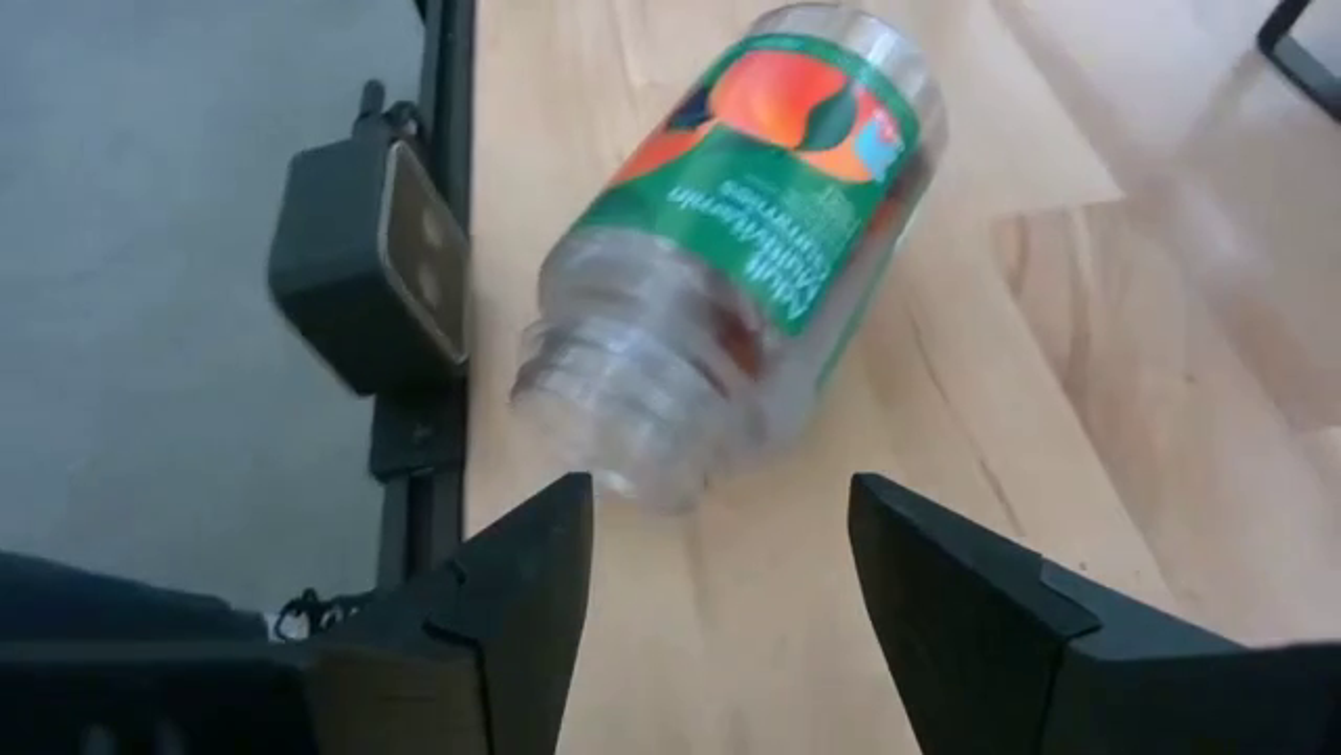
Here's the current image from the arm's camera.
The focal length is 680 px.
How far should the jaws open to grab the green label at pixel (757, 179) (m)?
0.049
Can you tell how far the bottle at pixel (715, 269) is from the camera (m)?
0.123
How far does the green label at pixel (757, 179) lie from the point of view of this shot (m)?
0.132
